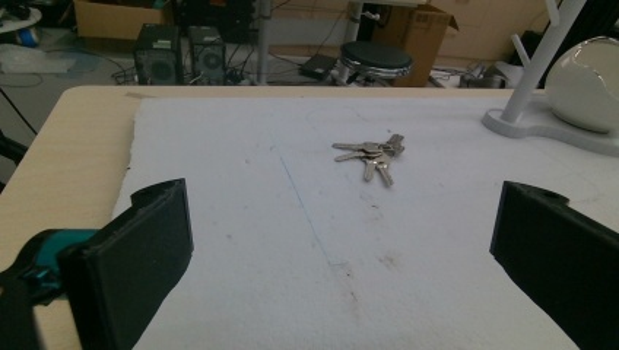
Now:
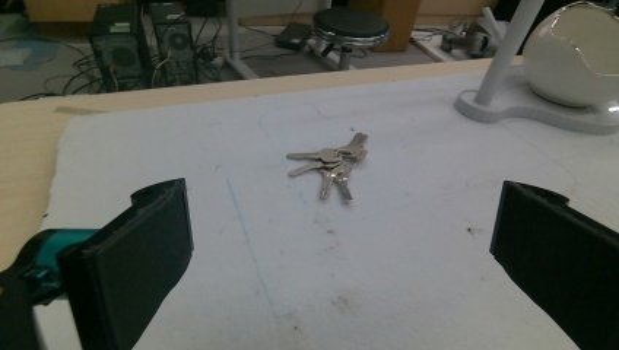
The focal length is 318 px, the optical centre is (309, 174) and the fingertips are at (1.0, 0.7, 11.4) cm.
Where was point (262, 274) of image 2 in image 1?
[316, 232]
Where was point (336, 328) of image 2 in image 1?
[384, 279]
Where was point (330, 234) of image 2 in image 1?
[374, 208]
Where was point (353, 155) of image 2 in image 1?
[392, 149]
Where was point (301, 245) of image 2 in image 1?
[349, 214]
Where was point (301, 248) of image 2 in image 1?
[349, 216]
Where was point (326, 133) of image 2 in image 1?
[366, 131]
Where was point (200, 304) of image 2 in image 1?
[263, 248]
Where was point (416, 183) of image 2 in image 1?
[449, 177]
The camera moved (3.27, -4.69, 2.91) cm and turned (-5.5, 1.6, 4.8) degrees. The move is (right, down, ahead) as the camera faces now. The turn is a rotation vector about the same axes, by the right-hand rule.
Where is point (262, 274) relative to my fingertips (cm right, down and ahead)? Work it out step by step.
Match in image 1: (316, 232)
Lens distortion: small
With the camera's turn undone = (316, 232) rotated by (5.5, -1.6, -4.8) degrees = (311, 201)
Shift in y = 201 − 274 = -73 px
Pixels from centre = 201 − 174 = 27 px
Depth = (focal length × move down − pixels from centre × move ahead) ÷ shift = (318 × (-4.69) − 27 × 2.91) ÷ (-73) = (-1491.42 − 78.57) ÷ (-73) = -1569.99 ÷ (-73) = 21.5 cm
Right of the camera = (x − centre x) × depth ÷ focal length = (262 − 309) × 21.5 ÷ 318 = -3.2 cm
Down from the camera = (y − centre y) × depth ÷ focal length = (274 − 174) × 21.5 ÷ 318 = 6.8 cm
Offset = (right, down, depth) − fingertips = (-3.2, 6.8, 21.5) − (1.0, 0.7, 11.4) = (-4.2, 6.1, 10.1) cm
Between the fingers? no
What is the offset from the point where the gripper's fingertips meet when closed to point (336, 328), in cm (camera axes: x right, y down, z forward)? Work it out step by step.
Match in image 1: (384, 279)
Lens distortion: small
With the camera's turn undone = (384, 279) rotated by (5.5, -1.6, -4.8) degrees = (380, 240)
Shift in y = 240 − 328 = -88 px
Pixels from centre = 240 − 174 = 66 px
Depth = (focal length × move down − pixels from centre × move ahead) ÷ shift = (318 × (-4.69) − 66 × 2.91) ÷ (-88) = (-1491.42 − 192.06) ÷ (-88) = -1683.48 ÷ (-88) = 19.1 cm
Right of the camera = (x − centre x) × depth ÷ focal length = (336 − 309) × 19.1 ÷ 318 = 1.6 cm
Down from the camera = (y − centre y) × depth ÷ focal length = (328 − 174) × 19.1 ÷ 318 = 9.2 cm
Offset = (right, down, depth) − fingertips = (1.6, 9.2, 19.1) − (1.0, 0.7, 11.4) = (0.6, 8.5, 7.7) cm
Between the fingers? no
